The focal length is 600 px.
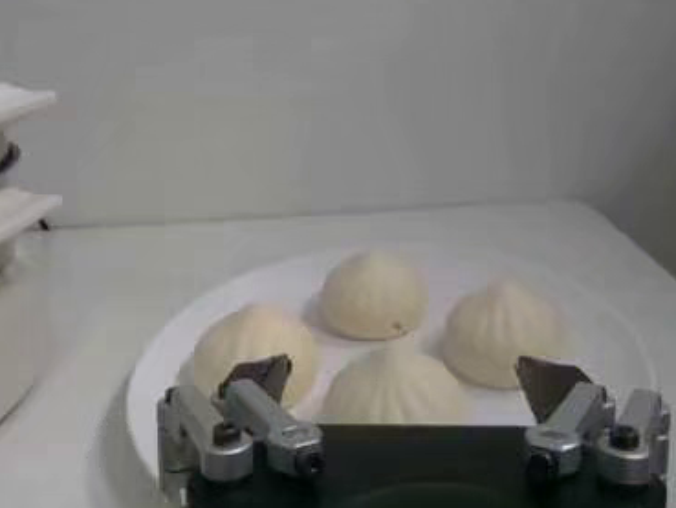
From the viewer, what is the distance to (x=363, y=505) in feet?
0.446

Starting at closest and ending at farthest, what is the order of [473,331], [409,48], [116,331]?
1. [473,331]
2. [116,331]
3. [409,48]

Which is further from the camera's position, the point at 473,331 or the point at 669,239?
the point at 669,239

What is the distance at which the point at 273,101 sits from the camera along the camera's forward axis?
2.079 feet

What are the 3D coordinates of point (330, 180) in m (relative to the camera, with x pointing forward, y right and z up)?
(0.670, -0.007, 0.082)

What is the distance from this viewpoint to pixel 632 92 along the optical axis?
0.632 m

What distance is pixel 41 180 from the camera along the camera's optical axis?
671mm

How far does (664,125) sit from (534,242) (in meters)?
0.216

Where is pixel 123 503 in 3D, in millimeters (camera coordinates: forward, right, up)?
(329, -112, -131)

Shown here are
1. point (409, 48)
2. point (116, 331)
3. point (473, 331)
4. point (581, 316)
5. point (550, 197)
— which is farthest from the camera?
point (550, 197)

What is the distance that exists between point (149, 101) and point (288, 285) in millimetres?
274

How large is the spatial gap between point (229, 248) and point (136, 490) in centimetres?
31.6

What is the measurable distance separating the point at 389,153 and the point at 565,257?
21.8 centimetres

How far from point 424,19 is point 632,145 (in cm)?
28.1

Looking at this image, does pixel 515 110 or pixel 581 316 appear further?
pixel 515 110

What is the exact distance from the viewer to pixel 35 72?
0.625 meters

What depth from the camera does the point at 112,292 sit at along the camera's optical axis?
0.542m

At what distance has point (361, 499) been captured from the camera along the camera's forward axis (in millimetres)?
138

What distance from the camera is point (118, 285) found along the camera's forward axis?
0.557 metres

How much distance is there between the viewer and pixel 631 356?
38.2 centimetres

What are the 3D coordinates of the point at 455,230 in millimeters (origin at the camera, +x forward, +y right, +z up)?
(645, 128, 26)

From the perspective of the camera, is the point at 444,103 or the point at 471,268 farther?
the point at 444,103

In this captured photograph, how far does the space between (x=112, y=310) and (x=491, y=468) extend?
431 mm
